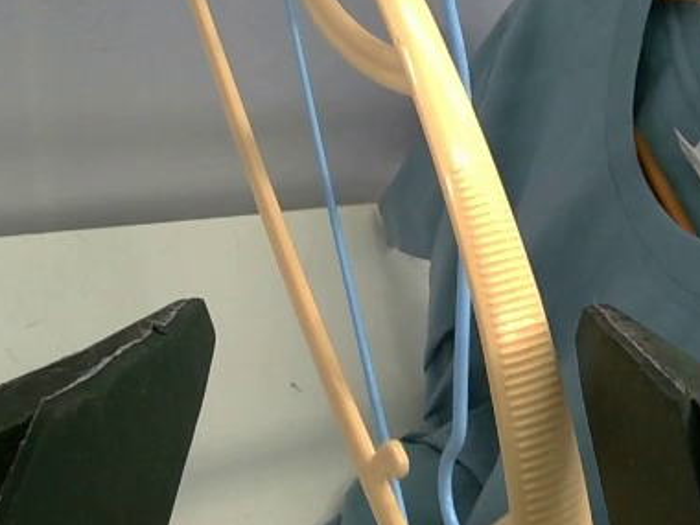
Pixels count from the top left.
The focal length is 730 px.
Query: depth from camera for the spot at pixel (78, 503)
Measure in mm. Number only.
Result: 98
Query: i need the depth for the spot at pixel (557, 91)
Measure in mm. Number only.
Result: 427
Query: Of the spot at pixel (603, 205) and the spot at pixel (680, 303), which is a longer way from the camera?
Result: spot at pixel (603, 205)
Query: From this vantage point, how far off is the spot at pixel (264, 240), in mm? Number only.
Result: 642
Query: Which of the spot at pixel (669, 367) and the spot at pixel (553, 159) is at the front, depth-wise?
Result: spot at pixel (669, 367)
